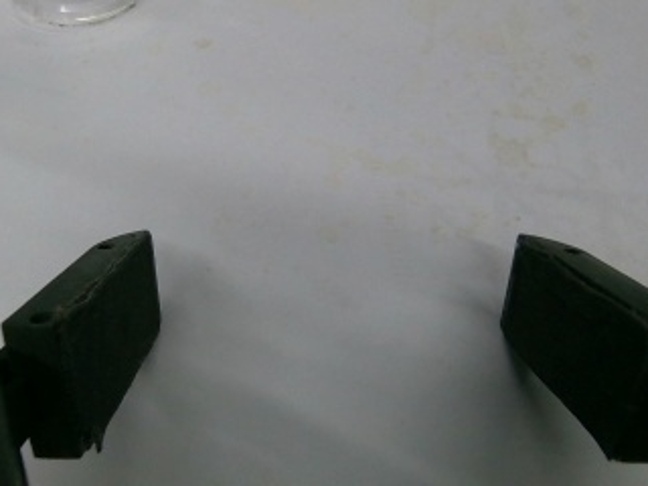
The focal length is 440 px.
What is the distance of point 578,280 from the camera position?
7.5 centimetres

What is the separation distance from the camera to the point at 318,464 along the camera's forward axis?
0.090m

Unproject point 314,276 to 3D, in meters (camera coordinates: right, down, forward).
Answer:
(-0.002, 0.008, 0.110)

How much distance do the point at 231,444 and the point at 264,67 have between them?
0.111 m

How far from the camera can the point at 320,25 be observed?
6.01 inches

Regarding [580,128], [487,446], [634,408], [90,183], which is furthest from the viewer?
[580,128]

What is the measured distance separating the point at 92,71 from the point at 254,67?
52 millimetres

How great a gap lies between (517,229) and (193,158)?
91 mm

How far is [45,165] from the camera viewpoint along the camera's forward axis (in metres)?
0.118

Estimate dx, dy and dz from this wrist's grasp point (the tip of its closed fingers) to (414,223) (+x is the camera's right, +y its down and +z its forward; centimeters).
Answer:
(2.2, -1.2, 0.6)

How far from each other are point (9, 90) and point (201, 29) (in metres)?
0.064

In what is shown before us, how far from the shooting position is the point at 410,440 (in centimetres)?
9.4

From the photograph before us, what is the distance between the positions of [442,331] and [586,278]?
1.50 inches

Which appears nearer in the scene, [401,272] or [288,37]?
[401,272]

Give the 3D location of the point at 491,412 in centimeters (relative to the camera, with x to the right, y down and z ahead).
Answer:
(3.6, 3.7, 9.8)

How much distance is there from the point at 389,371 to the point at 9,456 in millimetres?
76

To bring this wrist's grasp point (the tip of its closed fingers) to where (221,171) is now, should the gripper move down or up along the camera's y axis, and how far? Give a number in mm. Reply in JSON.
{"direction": "up", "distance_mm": 27}

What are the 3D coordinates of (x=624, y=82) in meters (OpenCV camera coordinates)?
(0.099, -0.053, 0.151)

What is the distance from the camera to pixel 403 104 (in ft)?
0.454

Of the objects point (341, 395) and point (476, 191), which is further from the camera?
point (476, 191)

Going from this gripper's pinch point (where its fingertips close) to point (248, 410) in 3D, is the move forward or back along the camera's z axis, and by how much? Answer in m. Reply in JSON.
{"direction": "back", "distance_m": 0.019}

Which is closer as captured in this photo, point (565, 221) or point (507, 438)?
point (507, 438)

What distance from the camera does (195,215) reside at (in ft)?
0.376

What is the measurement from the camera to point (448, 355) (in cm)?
10.3

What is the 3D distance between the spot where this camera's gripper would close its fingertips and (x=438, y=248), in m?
0.029

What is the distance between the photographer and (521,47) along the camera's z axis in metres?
0.155

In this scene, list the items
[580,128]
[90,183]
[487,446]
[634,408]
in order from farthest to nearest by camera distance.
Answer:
1. [580,128]
2. [90,183]
3. [487,446]
4. [634,408]
